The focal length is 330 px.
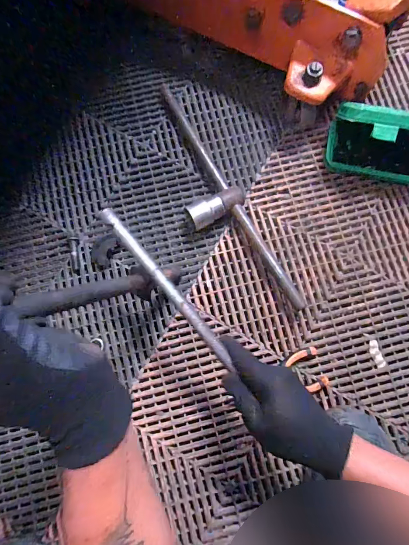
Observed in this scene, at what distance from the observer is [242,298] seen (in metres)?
0.532

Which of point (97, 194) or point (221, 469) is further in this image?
point (97, 194)

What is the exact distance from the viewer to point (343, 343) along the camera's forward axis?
519 millimetres

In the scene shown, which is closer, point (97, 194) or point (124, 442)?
point (124, 442)

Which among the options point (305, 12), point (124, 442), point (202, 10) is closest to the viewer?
point (124, 442)

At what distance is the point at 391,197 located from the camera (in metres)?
0.562

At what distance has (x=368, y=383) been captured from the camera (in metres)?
0.508

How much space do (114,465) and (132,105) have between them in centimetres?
58.4

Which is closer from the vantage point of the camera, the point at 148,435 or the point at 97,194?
the point at 148,435

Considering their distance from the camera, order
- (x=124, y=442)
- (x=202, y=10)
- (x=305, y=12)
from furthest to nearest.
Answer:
(x=202, y=10) > (x=305, y=12) > (x=124, y=442)

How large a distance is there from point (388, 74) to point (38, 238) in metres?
0.697

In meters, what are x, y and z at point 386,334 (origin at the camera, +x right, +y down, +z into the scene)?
(0.294, 0.101, 0.525)

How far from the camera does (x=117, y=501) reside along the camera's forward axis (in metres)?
0.205

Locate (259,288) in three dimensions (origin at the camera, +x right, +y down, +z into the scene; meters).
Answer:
(0.091, 0.026, 0.535)

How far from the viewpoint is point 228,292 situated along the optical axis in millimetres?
533

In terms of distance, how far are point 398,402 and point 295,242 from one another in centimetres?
29.6

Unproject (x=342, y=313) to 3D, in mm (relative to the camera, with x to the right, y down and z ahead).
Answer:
(225, 67, 530)

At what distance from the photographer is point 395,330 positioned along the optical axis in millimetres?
526

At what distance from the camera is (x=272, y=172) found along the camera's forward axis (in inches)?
22.74

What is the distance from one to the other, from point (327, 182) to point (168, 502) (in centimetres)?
56.8

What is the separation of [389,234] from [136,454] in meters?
0.520

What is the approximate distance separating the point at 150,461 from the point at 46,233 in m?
0.402

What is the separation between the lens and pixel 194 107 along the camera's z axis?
1.950ft
